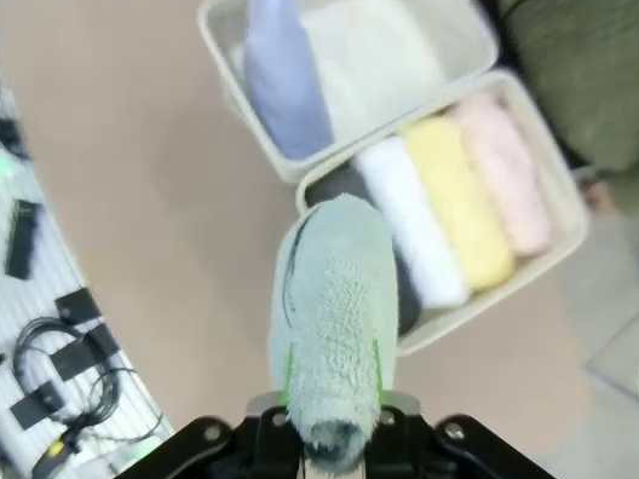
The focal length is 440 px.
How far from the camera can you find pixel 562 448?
156.7 centimetres

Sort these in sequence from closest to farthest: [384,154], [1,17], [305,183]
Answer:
[305,183], [384,154], [1,17]

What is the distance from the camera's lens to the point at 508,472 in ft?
0.265

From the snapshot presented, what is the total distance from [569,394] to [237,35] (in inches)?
29.11

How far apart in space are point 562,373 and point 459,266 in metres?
0.296

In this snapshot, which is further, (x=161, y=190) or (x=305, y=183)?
(x=161, y=190)

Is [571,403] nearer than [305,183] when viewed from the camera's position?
No

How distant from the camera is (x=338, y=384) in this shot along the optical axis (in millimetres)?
109

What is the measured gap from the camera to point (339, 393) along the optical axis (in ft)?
0.346

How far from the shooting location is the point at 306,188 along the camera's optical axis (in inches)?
18.37

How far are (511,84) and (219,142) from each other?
14.76 inches

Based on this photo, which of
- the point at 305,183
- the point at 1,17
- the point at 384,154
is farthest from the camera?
the point at 1,17

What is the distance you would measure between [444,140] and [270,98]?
211 millimetres

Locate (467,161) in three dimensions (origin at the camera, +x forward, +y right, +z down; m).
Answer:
(0.510, 0.180, -0.096)

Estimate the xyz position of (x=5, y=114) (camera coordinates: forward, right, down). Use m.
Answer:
(0.674, -0.607, -0.247)

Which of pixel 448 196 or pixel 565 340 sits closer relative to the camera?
pixel 448 196

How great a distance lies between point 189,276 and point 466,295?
0.363 m

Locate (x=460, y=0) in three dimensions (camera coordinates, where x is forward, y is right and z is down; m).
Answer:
(0.443, 0.163, -0.280)

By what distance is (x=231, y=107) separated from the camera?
57.1 centimetres

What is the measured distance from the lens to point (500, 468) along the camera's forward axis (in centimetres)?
8.2

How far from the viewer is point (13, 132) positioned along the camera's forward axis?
26.68 inches

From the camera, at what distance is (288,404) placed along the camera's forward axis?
0.110m

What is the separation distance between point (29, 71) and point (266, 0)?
0.444 m
